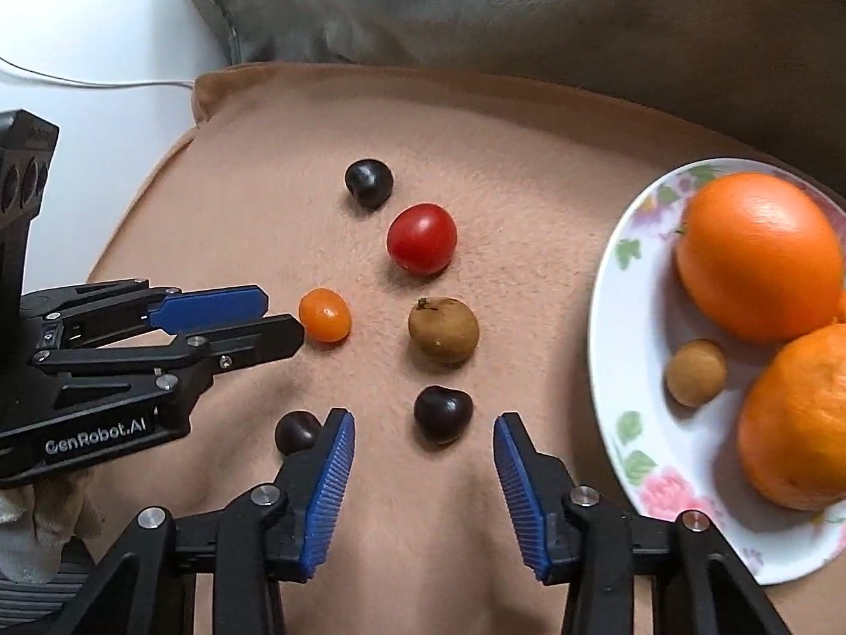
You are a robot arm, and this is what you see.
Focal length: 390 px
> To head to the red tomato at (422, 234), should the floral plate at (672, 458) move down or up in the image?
up
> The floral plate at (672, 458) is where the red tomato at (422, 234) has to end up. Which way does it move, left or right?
right
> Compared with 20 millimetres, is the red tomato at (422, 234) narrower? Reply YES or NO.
NO
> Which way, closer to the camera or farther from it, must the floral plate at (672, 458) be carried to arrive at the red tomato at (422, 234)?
farther
